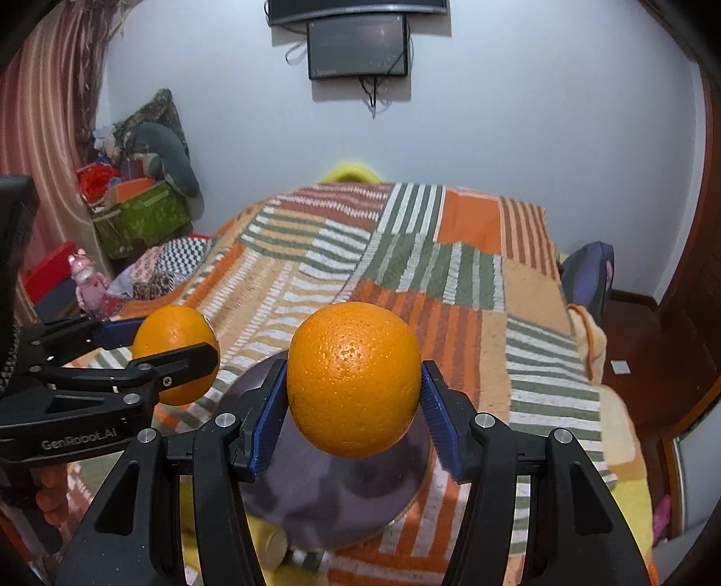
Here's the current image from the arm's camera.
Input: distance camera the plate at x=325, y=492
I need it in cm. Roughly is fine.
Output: 18 centimetres
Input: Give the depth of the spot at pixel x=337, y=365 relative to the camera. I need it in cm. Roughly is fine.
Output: 10 centimetres
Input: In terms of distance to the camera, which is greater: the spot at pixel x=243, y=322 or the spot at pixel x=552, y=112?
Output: the spot at pixel x=552, y=112
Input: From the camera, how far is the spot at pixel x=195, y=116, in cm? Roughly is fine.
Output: 105 centimetres
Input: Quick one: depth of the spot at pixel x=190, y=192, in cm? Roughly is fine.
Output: 127 centimetres
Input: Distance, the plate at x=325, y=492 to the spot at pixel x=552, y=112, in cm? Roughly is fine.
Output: 141 centimetres
